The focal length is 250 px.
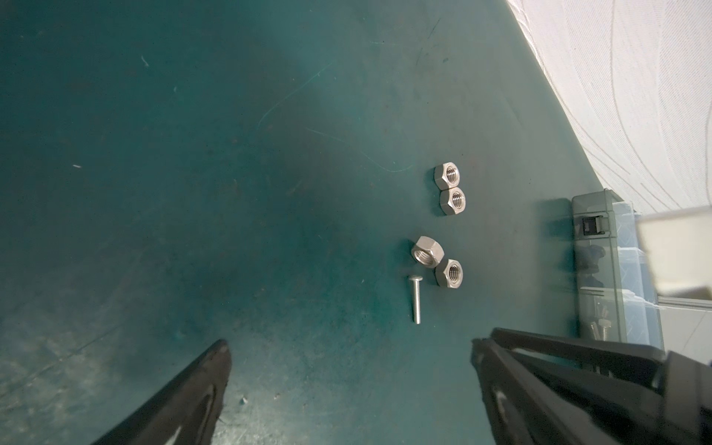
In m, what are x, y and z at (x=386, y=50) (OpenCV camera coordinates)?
(0.031, -0.142, 0.231)

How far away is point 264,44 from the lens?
17.1 centimetres

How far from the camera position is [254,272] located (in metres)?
0.15

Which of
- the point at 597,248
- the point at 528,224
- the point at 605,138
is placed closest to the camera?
the point at 528,224

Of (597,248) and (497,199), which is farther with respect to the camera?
(597,248)

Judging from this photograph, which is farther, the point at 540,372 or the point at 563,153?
the point at 563,153

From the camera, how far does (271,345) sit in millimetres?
149

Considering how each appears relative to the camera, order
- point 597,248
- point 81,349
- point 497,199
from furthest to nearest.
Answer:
point 597,248 → point 497,199 → point 81,349

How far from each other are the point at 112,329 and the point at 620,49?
0.63 meters

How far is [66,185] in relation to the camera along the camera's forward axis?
0.11 metres

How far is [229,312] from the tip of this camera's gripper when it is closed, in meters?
0.08

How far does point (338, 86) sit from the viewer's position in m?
0.20

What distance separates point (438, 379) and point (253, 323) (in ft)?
0.54

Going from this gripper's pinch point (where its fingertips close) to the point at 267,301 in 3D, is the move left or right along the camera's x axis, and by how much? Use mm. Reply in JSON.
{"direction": "left", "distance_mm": 50}

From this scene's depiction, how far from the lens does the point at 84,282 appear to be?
112 millimetres

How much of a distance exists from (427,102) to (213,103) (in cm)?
19.4

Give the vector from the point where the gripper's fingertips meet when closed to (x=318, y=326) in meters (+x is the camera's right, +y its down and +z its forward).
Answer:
(-0.022, 0.017, 0.071)

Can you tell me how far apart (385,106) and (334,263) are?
136 millimetres

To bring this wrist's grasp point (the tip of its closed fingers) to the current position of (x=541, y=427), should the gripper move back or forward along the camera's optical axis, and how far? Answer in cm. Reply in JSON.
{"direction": "back", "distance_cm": 2.9}

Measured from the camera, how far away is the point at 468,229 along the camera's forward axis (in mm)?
260

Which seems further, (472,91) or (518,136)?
(518,136)

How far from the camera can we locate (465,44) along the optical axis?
305mm

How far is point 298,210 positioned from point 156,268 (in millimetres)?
80

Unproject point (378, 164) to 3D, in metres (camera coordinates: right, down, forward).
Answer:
(0.022, -0.040, 0.209)

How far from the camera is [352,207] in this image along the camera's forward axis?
7.48 inches

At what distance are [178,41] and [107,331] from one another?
0.482 ft

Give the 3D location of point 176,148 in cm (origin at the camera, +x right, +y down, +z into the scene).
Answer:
(-9.7, -3.4, 13.7)
